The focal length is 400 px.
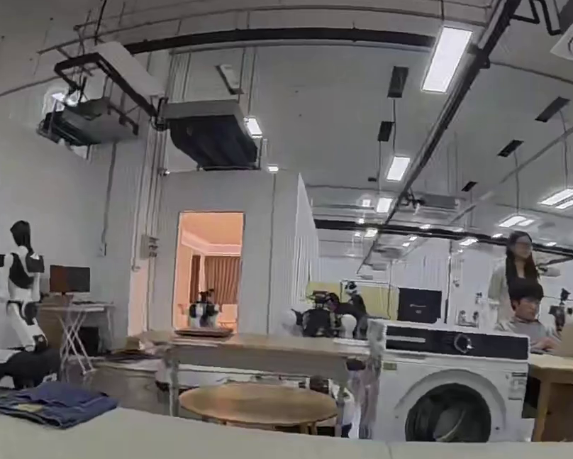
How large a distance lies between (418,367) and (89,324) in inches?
201.95

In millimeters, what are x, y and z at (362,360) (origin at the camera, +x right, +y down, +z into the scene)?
(294, 490, 1458)

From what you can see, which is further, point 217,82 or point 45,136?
point 217,82

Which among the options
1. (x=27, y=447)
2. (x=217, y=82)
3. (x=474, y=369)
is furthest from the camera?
(x=217, y=82)

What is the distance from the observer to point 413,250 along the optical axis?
831.5 centimetres

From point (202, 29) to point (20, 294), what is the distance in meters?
4.547

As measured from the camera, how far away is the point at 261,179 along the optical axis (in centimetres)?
677.1

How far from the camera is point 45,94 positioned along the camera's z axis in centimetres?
555.4

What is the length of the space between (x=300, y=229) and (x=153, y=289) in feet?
8.907

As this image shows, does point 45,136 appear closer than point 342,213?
Yes

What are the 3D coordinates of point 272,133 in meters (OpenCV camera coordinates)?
(-0.308, -2.224, 9.300)

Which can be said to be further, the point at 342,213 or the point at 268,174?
the point at 342,213

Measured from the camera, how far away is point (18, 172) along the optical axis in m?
4.568

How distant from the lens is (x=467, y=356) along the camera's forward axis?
1316mm

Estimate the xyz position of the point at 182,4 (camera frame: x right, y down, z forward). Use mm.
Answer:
(-1358, -3192, 5080)

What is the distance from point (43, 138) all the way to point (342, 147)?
20.324ft

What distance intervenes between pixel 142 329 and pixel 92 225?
1.872 meters

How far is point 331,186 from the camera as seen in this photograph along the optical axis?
9.110m

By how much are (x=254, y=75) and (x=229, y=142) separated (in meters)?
2.265

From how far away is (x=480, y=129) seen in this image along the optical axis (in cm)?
845.5

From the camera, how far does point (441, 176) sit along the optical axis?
29.706 feet

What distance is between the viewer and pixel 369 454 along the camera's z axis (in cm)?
77.1

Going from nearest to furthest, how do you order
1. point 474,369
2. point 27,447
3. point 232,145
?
point 27,447
point 474,369
point 232,145
